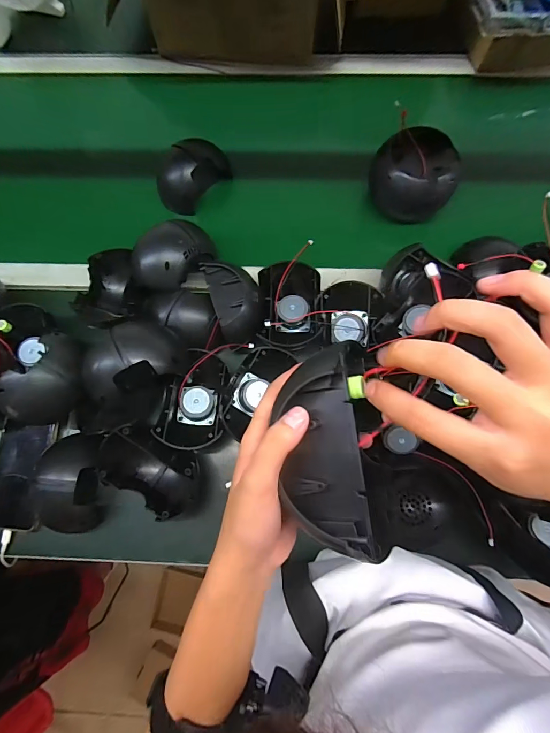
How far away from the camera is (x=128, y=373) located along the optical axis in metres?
0.45

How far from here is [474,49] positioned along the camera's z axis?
657 mm

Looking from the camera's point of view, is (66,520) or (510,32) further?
(510,32)

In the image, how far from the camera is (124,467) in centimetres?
49.0

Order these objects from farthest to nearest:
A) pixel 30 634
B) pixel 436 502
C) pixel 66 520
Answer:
pixel 30 634, pixel 66 520, pixel 436 502

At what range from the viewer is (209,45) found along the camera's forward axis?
67.6 cm

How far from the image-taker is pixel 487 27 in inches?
23.33

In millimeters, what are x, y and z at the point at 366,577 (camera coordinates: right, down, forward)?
(87, 200, 348)

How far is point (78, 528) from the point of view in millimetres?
492

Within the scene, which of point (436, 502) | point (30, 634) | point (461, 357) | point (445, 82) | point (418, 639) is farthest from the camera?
point (445, 82)

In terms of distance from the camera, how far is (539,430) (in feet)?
0.52

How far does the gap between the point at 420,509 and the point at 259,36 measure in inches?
31.22

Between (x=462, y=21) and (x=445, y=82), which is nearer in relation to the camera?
(x=462, y=21)

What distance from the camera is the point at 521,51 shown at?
2.110ft

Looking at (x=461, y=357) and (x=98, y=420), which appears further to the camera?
(x=98, y=420)

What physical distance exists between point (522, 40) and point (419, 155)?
0.34 metres

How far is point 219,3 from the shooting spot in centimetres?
61.6

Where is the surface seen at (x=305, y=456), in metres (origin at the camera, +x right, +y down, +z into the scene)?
(0.019, 0.056, 0.230)

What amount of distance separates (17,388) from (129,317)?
162mm

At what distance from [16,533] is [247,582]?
442 millimetres

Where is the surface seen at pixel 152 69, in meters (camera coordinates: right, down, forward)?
(-0.242, -0.588, 0.724)

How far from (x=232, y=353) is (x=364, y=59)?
2.044 feet

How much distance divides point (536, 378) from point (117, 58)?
909mm
